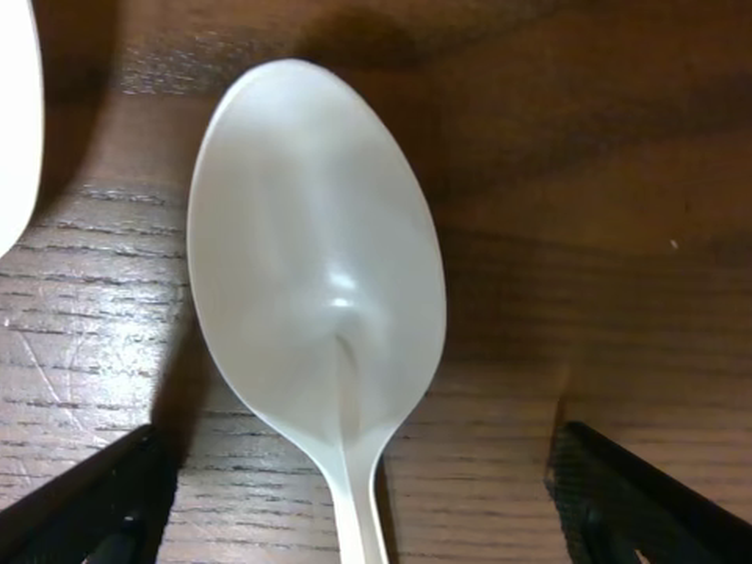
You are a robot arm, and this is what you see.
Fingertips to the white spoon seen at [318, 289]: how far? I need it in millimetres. 36 mm
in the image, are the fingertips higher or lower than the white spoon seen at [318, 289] lower
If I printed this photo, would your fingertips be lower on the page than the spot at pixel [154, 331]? yes
